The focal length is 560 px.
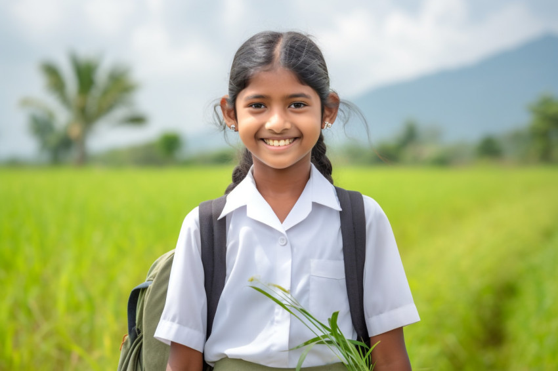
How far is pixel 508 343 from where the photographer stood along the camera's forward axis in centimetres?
438

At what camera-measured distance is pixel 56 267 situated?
3.77 meters

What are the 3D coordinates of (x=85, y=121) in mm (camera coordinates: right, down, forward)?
(-10251, -3382, 29672)

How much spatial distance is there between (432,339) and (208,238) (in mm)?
2684

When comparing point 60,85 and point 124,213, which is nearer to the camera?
point 124,213

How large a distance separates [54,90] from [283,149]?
32164mm

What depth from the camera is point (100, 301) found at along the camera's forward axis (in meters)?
3.12

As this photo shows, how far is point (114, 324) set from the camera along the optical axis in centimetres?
273

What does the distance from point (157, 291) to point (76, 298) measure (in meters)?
1.88

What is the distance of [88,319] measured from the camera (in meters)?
2.87

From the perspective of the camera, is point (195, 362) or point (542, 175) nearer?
point (195, 362)

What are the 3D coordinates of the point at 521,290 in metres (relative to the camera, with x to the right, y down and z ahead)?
(2.42, 1.04, 5.59)

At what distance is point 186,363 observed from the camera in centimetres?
135

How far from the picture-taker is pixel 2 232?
430 centimetres

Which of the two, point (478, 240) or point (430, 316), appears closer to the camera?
point (430, 316)

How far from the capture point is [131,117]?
30.8m

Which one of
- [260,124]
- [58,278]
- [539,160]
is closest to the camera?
[260,124]

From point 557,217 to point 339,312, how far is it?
11.3m

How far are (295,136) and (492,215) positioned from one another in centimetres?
921

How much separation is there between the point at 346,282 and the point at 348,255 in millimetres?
66

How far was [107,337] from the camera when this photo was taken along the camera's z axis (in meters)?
2.49

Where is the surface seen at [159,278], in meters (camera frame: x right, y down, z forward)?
(-0.30, 0.24, 1.43)

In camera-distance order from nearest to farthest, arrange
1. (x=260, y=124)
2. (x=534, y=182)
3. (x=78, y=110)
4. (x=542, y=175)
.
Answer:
1. (x=260, y=124)
2. (x=534, y=182)
3. (x=542, y=175)
4. (x=78, y=110)
